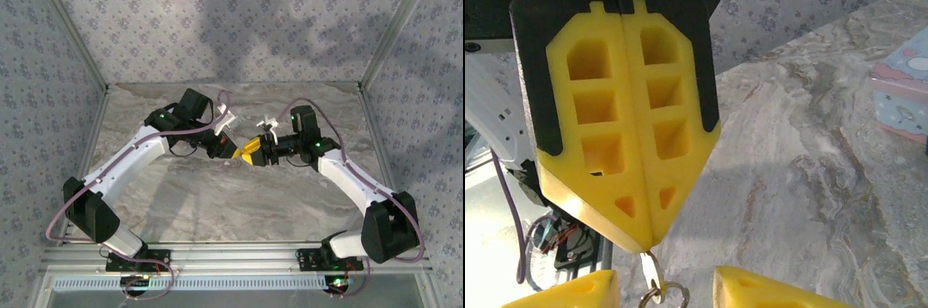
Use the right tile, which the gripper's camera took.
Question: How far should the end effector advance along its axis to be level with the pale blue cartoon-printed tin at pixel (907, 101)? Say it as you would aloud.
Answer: twenty-six centimetres

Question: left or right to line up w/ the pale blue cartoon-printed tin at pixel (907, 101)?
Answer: right

